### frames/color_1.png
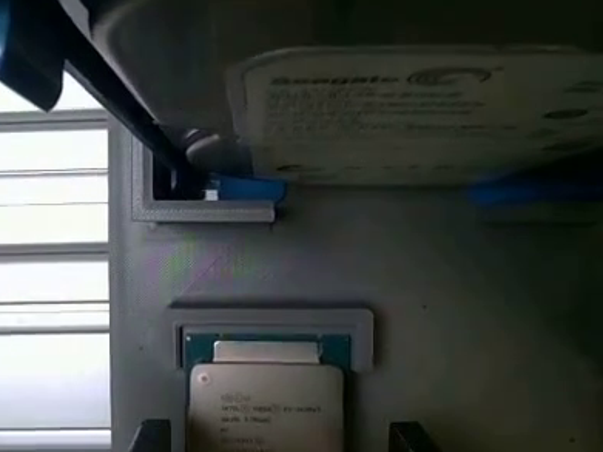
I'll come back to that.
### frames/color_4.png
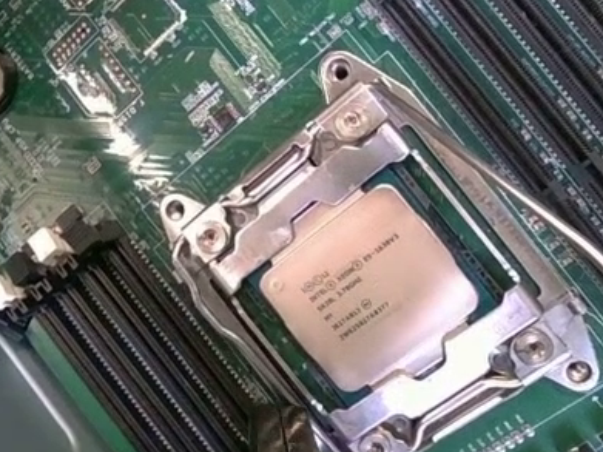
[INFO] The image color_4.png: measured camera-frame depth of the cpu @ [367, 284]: 0.153 meters
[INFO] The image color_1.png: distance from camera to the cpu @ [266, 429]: 0.160 meters
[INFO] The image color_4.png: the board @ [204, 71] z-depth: 0.162 meters
